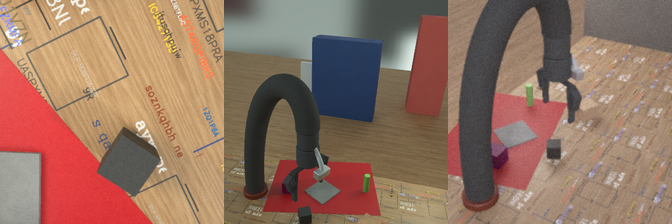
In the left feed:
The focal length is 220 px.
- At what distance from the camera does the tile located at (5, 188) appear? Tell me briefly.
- Around 24.0 centimetres.
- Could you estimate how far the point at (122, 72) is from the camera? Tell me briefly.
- 22.4 centimetres or so.
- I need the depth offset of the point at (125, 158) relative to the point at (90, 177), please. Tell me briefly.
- About -4.5 centimetres.
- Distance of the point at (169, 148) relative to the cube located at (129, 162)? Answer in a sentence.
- They're about 5.8 centimetres apart.
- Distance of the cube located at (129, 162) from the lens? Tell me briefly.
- About 19.2 centimetres from the camera.
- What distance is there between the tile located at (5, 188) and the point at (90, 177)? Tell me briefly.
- ~8.7 centimetres
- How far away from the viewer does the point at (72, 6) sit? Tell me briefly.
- 22.0 centimetres or so.
